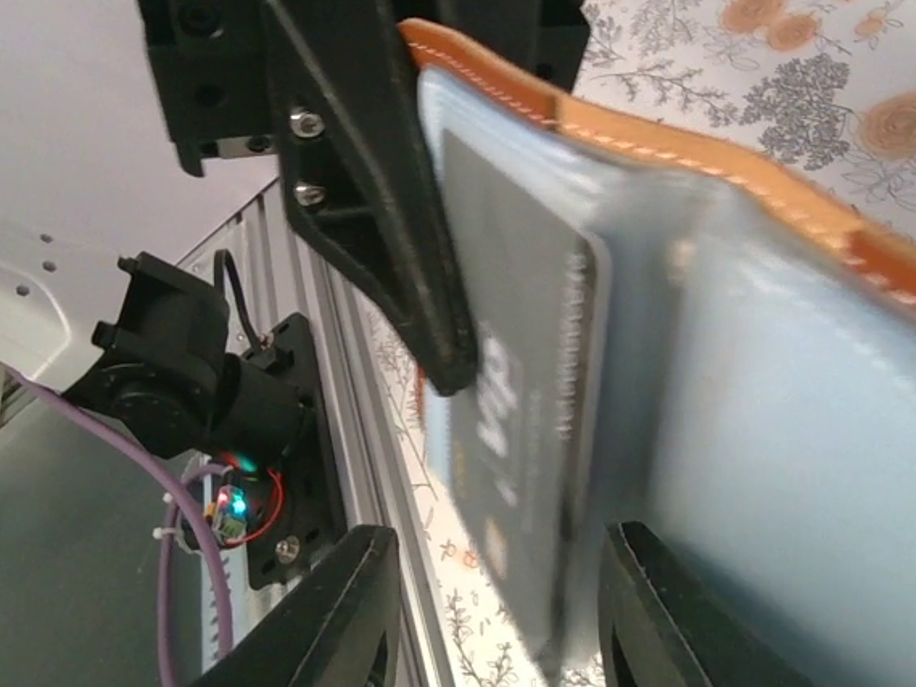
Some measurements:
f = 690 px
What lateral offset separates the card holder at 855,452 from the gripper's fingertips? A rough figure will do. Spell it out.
Right by three centimetres
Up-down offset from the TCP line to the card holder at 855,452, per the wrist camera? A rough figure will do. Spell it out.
Up by three centimetres
